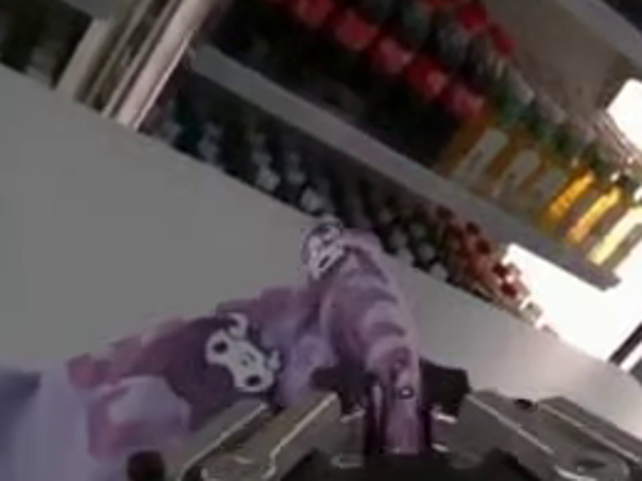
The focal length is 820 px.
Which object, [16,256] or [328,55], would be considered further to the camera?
[328,55]

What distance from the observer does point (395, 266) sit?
2.093 ft

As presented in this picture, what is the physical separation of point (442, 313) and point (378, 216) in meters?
0.777

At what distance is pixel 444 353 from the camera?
0.577m

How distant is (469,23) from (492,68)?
74mm

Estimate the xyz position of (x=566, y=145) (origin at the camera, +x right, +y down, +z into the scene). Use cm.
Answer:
(39.5, -15.4, 130.0)

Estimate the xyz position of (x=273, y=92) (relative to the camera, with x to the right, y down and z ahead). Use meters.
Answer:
(-0.063, -0.201, 1.105)

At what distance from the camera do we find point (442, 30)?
1.157m

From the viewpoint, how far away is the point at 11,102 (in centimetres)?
47.2

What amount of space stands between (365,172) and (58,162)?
1.055 m

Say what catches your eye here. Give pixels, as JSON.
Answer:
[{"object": "pinched fabric", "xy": [353, 333]}]

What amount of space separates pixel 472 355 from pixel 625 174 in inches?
34.76

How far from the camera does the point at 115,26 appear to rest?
996 millimetres

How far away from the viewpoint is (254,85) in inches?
43.20

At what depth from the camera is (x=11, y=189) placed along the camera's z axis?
40.8 cm

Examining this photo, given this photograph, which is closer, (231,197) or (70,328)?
(70,328)

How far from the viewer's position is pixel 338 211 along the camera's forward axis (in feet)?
4.356

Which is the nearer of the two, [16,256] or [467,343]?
[16,256]
